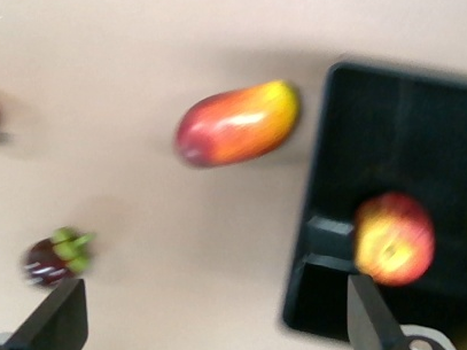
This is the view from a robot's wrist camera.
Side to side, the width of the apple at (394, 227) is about 6.7 cm.
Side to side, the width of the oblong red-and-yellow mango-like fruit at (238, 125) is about 6.3 cm.
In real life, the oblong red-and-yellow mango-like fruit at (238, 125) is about 11.5 cm long.
